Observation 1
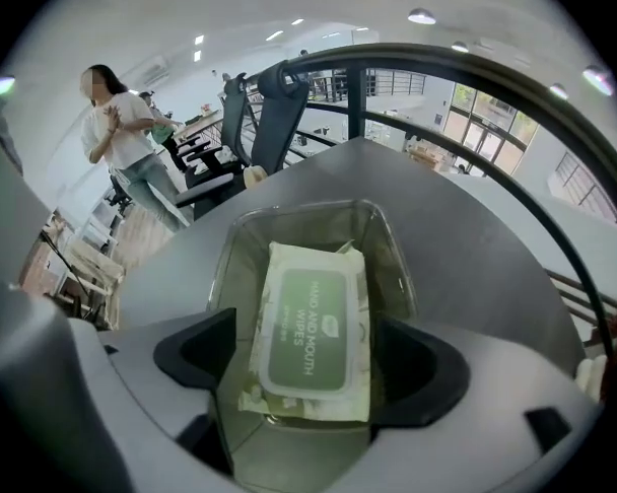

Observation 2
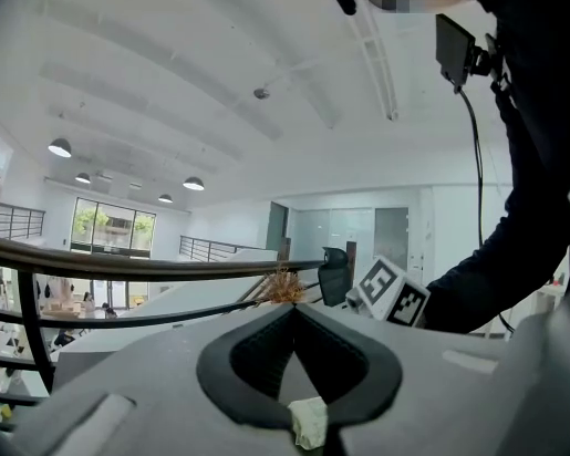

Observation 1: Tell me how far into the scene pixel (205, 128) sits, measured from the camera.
1173 mm

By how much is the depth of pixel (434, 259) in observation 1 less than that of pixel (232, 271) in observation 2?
649 mm

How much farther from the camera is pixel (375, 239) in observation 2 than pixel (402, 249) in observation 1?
3778 mm

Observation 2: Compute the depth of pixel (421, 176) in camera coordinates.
1946 mm

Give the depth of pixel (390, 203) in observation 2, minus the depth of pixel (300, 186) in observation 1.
3499 mm

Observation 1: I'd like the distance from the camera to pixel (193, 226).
289 mm

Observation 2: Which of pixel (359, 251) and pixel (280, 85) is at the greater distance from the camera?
pixel (359, 251)

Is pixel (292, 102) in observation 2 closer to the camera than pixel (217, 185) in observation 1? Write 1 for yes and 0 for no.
0

